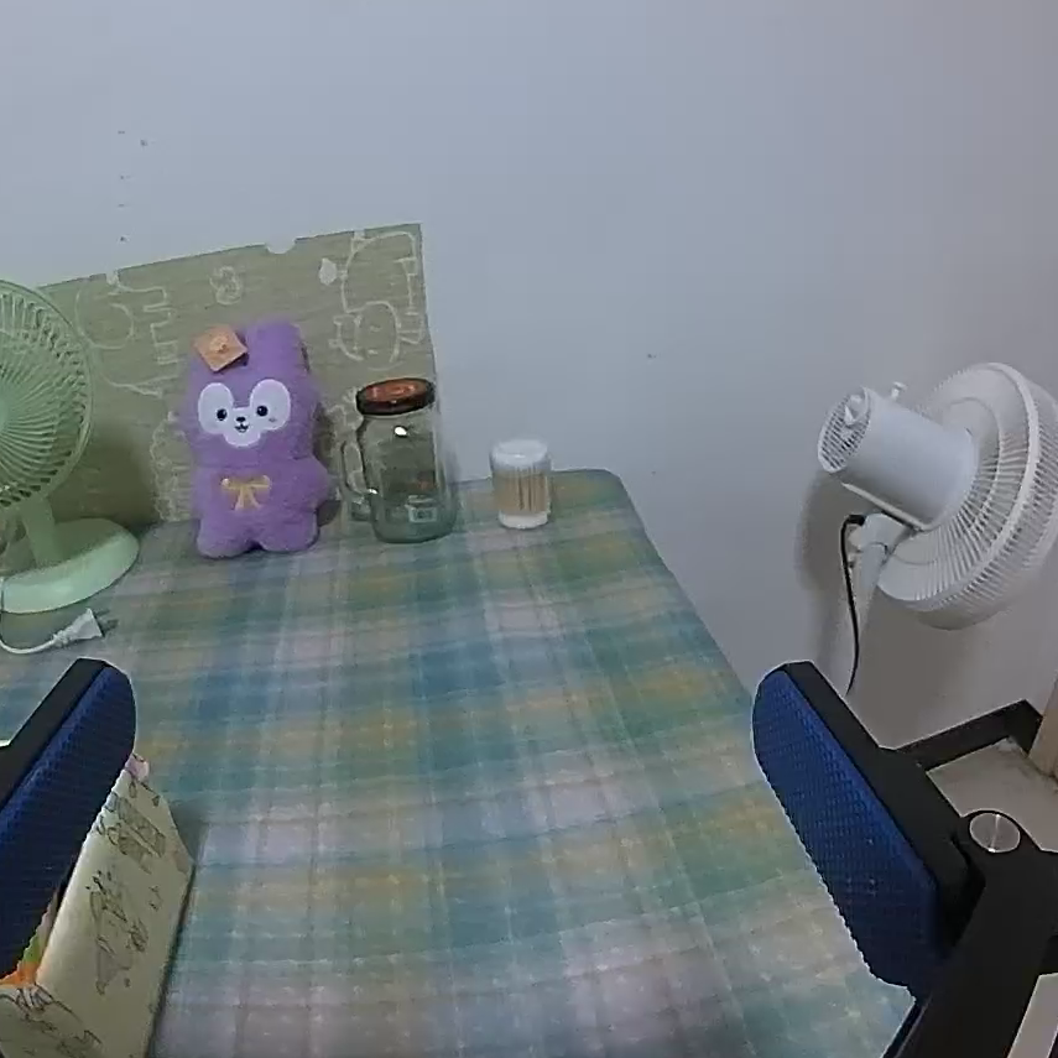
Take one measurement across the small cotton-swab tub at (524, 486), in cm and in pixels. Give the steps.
Real size ~ 8.4 cm
Edges: (520, 438), (520, 529)
Apparent size = 529 - 438 = 91 px
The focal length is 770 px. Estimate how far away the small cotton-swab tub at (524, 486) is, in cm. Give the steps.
Depth = focal length * real size / apparent size = 770 * 8.4 / 91 = 71.1 cm
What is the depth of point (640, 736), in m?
0.435
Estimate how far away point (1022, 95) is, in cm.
68.7
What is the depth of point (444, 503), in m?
0.710
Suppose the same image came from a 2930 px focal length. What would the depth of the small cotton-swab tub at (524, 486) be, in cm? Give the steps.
Depth = focal length * real size / apparent size = 2930 * 8.4 / 91 = 270.5 cm
